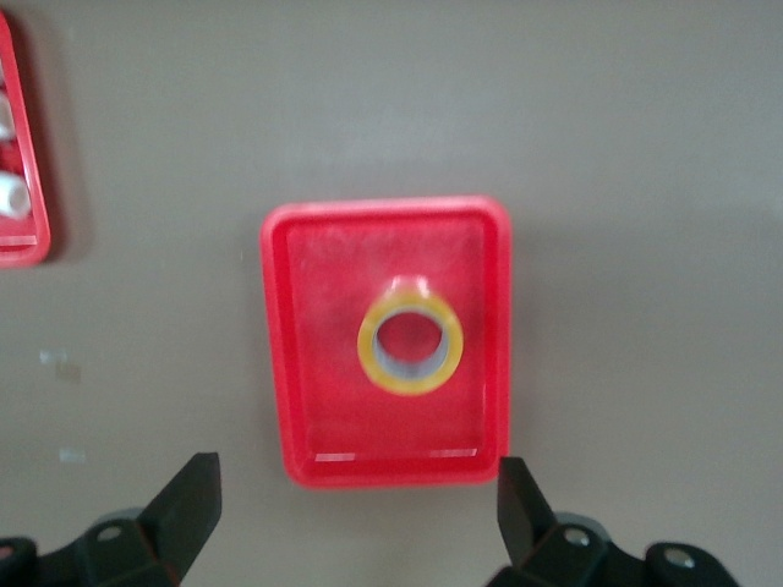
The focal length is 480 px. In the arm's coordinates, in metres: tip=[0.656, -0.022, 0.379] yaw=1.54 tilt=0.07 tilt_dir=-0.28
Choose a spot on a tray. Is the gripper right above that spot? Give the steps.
Tray: pixel (317, 366)
Going straight down, the gripper lands at: (387, 288)
Offset right in the image ≈ -0.083 m
Offset up in the image ≈ -0.093 m
Image right, in the arm's axes = (cos(yaw), sin(yaw)) = (cos(1.54), sin(1.54)) = (0.031, 1.000)
Image up, in the arm's axes = (-sin(yaw), cos(yaw)) = (-1.000, 0.031)
Move = offset right × image right + offset up × image up = -0.083 × (0.031, 1.000) + (-0.093) × (-1.000, 0.031) = (0.090, -0.086) m
New position = tip + move = (0.656, -0.022) + (0.090, -0.086) = (0.746, -0.108) m
Distance to move = √(0.090² + (-0.086)²) = 0.124 m
Lined up (within 0.02 m)? 0.124 ≥ 0.02, so no
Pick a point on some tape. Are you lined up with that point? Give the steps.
Tape: pixel (410, 349)
Going straight down, the gripper lands at: (387, 288)
Offset right in the image ≈ 0.026 m
Offset up in the image ≈ -0.072 m
Image right, in the arm's axes = (cos(yaw), sin(yaw)) = (cos(1.54), sin(1.54)) = (0.031, 1.000)
Image up, in the arm's axes = (-sin(yaw), cos(yaw)) = (-1.000, 0.031)
Move = offset right × image right + offset up × image up = 0.026 × (0.031, 1.000) + (-0.072) × (-1.000, 0.031) = (0.073, 0.024) m
New position = tip + move = (0.656, -0.022) + (0.073, 0.024) = (0.729, 0.002) m
Distance to move = √(0.073² + 0.024²) = 0.077 m
Lined up (within 0.02 m)? 0.077 ≥ 0.02, so no
